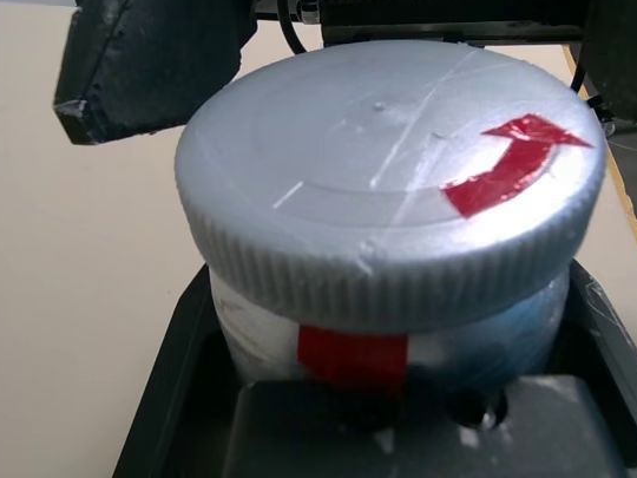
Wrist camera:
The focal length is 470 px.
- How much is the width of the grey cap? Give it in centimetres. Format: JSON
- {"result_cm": 5.7}
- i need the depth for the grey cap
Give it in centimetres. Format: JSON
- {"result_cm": 6.0}
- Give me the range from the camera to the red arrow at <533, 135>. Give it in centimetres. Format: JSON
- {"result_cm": 6.7}
